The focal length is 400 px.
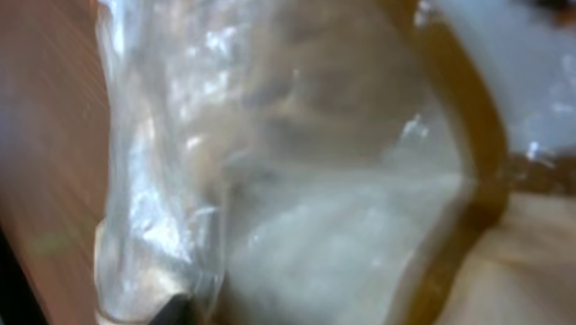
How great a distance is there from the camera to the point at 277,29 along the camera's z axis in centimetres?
9.0

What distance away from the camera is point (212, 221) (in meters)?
0.106

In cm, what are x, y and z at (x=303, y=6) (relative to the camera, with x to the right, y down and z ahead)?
(0.3, -3.3, 8.5)

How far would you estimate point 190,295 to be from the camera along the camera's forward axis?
113 mm

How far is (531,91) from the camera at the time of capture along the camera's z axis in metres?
0.063

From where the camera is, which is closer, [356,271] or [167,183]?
[356,271]

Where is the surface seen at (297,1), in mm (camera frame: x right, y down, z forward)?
(2, -34, 86)

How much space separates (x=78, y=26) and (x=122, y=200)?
0.269 ft

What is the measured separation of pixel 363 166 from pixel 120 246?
0.369 feet

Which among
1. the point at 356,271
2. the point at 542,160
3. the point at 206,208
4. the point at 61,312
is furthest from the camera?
the point at 61,312

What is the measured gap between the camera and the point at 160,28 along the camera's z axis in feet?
0.391

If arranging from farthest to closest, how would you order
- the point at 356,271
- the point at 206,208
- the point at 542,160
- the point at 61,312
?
the point at 61,312, the point at 206,208, the point at 356,271, the point at 542,160

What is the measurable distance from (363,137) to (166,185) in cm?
6.9

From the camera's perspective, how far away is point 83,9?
16.5cm

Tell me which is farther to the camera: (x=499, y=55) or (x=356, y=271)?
(x=356, y=271)

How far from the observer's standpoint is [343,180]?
0.086 meters

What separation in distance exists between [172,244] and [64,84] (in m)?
0.129

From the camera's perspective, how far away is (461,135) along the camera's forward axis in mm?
70

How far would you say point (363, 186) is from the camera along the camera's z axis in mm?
83

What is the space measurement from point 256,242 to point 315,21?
5.3cm

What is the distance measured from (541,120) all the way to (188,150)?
85mm

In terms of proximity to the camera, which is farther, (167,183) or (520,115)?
(167,183)

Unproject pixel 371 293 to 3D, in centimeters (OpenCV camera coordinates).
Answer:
(1.8, 2.8, 8.5)
